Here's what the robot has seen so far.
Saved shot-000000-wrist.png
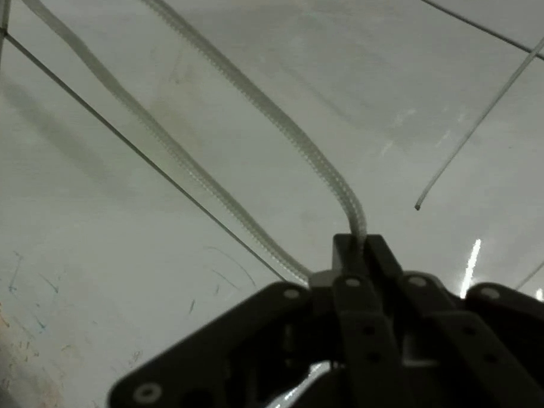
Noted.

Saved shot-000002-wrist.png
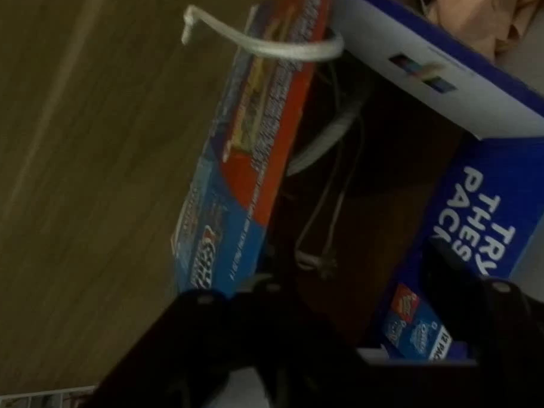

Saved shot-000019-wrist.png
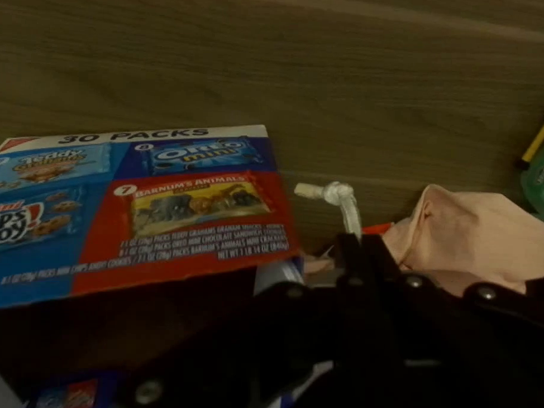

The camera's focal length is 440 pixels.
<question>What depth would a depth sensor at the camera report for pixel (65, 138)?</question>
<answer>~39 cm</answer>
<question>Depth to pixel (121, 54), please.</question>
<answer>~38 cm</answer>
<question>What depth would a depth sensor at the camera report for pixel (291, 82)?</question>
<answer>~40 cm</answer>
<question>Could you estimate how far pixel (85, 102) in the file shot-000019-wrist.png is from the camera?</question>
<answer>~40 cm</answer>
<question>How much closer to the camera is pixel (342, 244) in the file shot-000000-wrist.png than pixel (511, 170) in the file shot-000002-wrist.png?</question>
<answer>11 cm</answer>
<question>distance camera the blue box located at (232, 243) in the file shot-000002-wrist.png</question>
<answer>~24 cm</answer>
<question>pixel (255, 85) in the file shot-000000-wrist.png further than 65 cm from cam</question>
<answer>no</answer>
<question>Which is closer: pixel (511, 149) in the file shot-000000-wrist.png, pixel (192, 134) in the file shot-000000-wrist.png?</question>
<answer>pixel (511, 149) in the file shot-000000-wrist.png</answer>
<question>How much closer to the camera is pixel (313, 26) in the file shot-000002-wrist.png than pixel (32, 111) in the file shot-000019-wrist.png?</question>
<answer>21 cm</answer>
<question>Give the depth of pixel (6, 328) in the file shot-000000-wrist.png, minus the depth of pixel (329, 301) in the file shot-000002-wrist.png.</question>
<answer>37 cm</answer>
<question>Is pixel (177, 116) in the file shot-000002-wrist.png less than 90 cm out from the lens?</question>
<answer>yes</answer>
